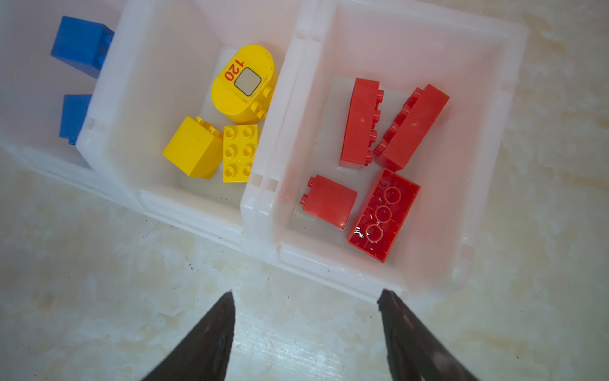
(1) How long is the red lego at (390, 201) in actual size? Reply in plain English.
Solution: close to 6.4 centimeters
(2) Work out how far the red lego at (390, 201) is from the camera's viewpoint. Reply in plain English.
Solution: It's 17.2 centimeters away.
(3) what is distance between the red lego at (390, 201) and the yellow brick at (193, 150)
Reply in plain English.
Solution: It's about 16.8 centimeters.
